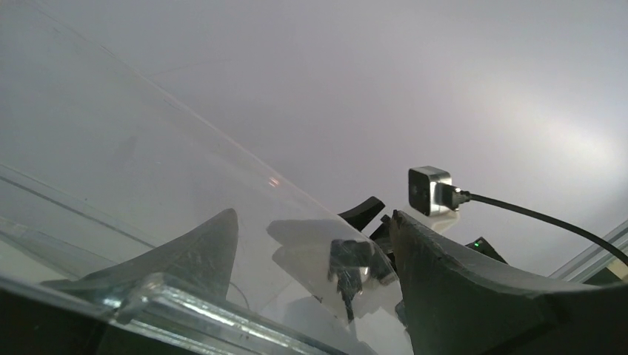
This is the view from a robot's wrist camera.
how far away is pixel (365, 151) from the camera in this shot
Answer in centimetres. 53.6 centimetres
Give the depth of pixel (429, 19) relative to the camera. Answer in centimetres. 46.3 centimetres
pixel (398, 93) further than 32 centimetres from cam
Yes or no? yes
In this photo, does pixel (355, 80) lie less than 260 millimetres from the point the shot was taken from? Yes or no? no
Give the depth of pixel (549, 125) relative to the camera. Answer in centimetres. 54.1 centimetres
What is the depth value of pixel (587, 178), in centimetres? 59.0 centimetres
